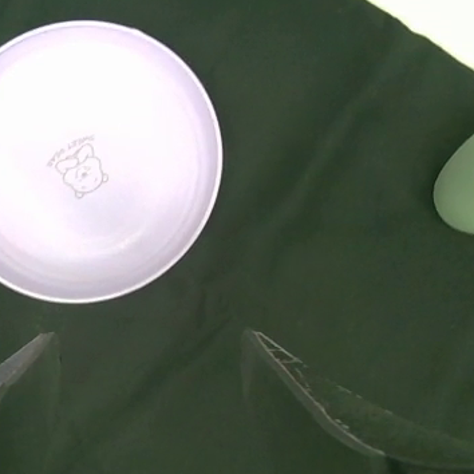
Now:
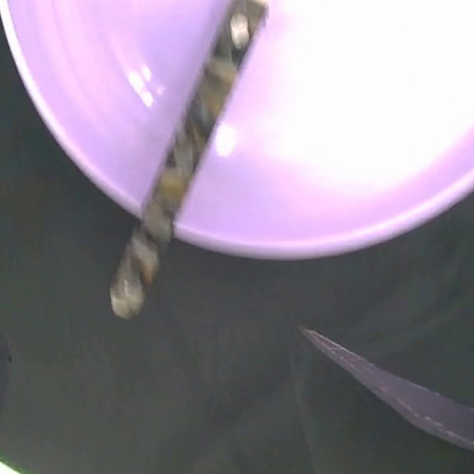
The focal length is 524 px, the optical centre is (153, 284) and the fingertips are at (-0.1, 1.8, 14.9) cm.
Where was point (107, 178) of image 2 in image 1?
[21, 289]
